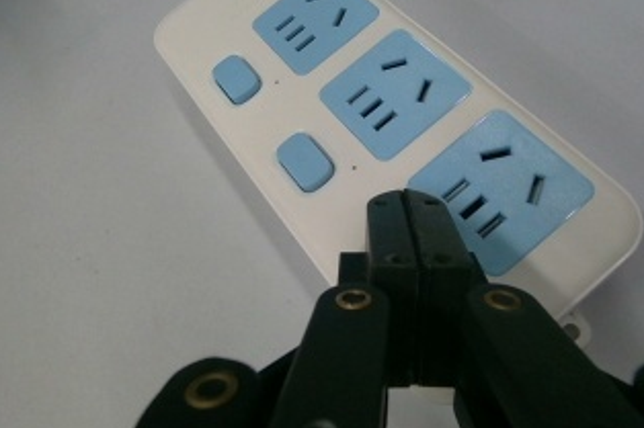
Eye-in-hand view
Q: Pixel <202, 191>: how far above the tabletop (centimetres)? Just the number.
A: 0.0
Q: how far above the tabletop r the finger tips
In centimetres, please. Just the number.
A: 3.3
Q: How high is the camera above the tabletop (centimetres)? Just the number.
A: 13.8
